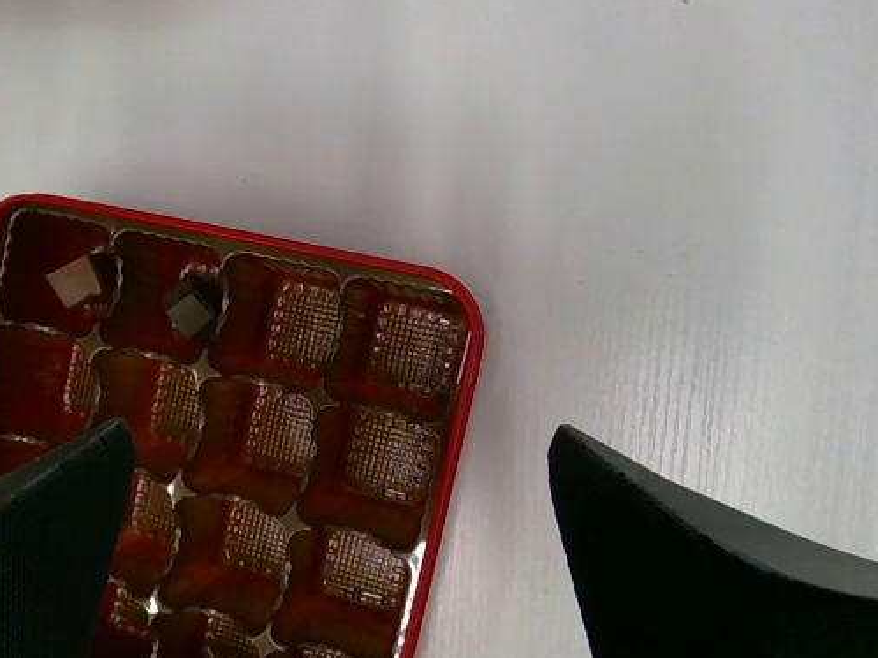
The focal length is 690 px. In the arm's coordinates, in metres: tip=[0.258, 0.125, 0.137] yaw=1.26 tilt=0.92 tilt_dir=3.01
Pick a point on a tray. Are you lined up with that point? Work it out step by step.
Tray: at (361, 430)
Where the gripper would land if lowered vertically: (399, 419)
Offset right in the picture ≈ -0.021 m
Offset up in the picture ≈ -0.007 m
Picture right, in the arm's axes = (cos(yaw), sin(yaw)) = (cos(1.26), sin(1.26)) = (0.306, 0.952)
Picture up, in the arm's axes = (-sin(yaw), cos(yaw)) = (-0.952, 0.306)
Move = offset right × picture right + offset up × picture up = -0.021 × (0.306, 0.952) + (-0.007) × (-0.952, 0.306) = (0.000, -0.022) m
Target = tip + move = (0.258, 0.125) + (0.000, -0.022) = (0.258, 0.103) m
Length of the move = √(0.000² + (-0.022)²) = 0.022 m
Lined up (within 0.02 m)? 0.022 ≥ 0.02, so no
